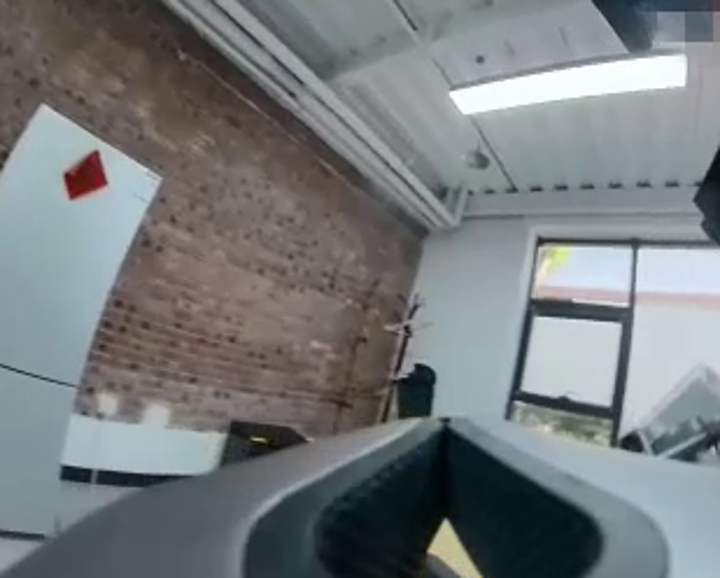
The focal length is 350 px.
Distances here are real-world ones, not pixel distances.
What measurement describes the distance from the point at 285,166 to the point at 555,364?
8.644 feet

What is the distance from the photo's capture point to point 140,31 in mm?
1544

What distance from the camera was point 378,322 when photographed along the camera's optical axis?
10.585ft

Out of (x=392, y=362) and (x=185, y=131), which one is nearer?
(x=185, y=131)

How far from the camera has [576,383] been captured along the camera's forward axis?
247.3 centimetres

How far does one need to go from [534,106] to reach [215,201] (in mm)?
2108

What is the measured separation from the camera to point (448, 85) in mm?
2004

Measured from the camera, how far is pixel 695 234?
1.95 metres

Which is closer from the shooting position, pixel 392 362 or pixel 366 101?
pixel 366 101

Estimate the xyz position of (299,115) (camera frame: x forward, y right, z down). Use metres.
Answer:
(2.274, -0.454, -1.183)

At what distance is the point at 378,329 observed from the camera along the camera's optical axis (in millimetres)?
3236

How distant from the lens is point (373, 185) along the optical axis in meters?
3.00

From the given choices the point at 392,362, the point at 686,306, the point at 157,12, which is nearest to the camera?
the point at 157,12

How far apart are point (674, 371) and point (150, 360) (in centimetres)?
346.9

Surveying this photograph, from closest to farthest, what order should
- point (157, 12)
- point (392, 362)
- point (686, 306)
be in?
point (157, 12), point (686, 306), point (392, 362)

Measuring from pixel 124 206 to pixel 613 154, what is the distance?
3110 millimetres

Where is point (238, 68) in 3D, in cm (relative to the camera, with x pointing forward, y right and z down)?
(200.0, -83.4, -137.6)

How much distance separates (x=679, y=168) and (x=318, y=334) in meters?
3.01

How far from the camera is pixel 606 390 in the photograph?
2295 mm

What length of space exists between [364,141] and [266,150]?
696mm

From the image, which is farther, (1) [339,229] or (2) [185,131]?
(1) [339,229]

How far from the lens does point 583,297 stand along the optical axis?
2.61 meters

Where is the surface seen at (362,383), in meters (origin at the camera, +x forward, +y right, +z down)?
(3.137, 0.008, 0.841)
